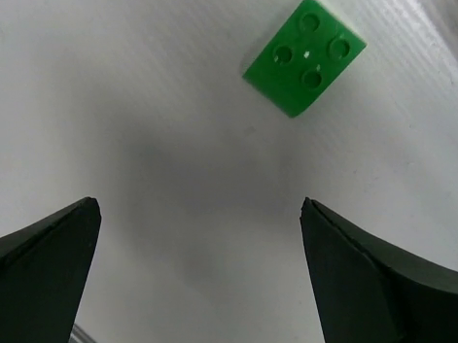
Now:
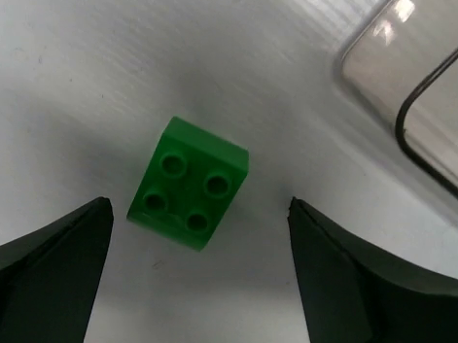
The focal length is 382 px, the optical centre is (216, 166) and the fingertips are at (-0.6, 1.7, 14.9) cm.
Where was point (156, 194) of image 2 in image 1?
[284, 48]
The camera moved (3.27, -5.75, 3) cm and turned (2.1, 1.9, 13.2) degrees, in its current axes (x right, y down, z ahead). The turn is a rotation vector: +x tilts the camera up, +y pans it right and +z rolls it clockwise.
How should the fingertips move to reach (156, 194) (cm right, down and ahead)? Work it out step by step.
In image 1: (284, 48)
Lens distortion: small
With the camera's turn undone = (284, 48) rotated by (-2.1, -1.9, -13.2) degrees = (244, 53)
Parallax in y = 53 - 194 = -141 px
Pixels from centre = 53 - 166 = -113 px
Depth = (focal length · move down - pixels from centre · move ahead) / parallax = (382 · (-5.75) - (-113) · 3) / (-141) = (-2196.5 - (-339)) / (-141) = -1857.5 / (-141) = 13.2 cm
Right of the camera = (x - centre x) · depth / focal length = (156 - 216) · 13.2 / 382 = -2.1 cm
Down from the camera = (y - centre y) · depth / focal length = (194 - 166) · 13.2 / 382 = 1.0 cm
Offset = (right, down, depth) - fingertips = (-2.1, 1.0, 13.2) - (-0.6, 1.7, 14.9) = (-1.5, -0.7, -1.7) cm
Between the fingers? maybe
